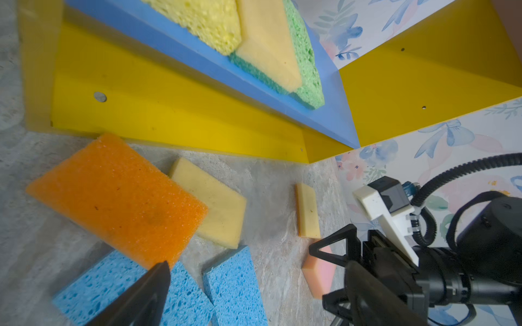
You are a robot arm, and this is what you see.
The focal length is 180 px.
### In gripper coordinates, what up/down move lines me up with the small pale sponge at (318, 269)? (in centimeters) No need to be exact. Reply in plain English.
The TCP, moving up or down in the tool frame to center on the small pale sponge at (318, 269), needs to go 25 cm down.

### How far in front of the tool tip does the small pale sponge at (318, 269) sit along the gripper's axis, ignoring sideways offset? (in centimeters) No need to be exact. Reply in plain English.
Along the gripper's pointing direction, the small pale sponge at (318, 269) lies ahead of the fingertips by 18 cm.

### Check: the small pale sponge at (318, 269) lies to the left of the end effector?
no

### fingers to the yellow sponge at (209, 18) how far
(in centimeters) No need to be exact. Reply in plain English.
The straight-line distance between the gripper tips and the yellow sponge at (209, 18) is 13 cm.

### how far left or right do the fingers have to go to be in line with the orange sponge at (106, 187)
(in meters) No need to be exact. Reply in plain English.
With respect to the gripper tips, the lateral displacement of the orange sponge at (106, 187) is 0.12 m to the left.

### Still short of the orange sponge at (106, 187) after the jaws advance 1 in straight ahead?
yes

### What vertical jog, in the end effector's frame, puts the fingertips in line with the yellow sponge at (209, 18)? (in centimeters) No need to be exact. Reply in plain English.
The up/down move of the end effector in its own frame that lines it up with the yellow sponge at (209, 18) is 11 cm up.

